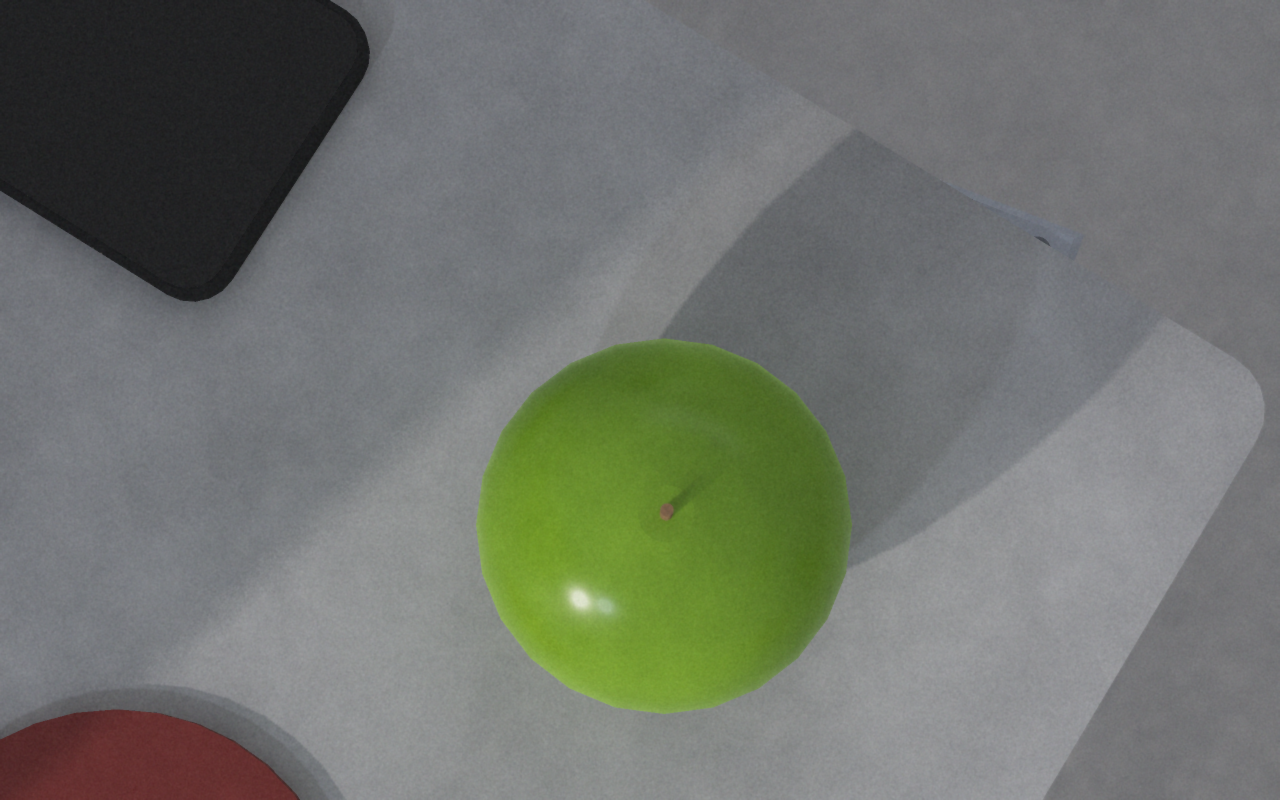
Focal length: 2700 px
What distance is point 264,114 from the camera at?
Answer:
Estimated at 58.6 centimeters.
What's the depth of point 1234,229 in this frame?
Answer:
The camera is 123.6 centimeters from point 1234,229.
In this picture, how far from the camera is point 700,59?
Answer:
That's 59.6 centimeters.
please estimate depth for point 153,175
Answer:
That's 58.4 centimeters.
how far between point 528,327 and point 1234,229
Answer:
It comes to 71.5 centimeters.
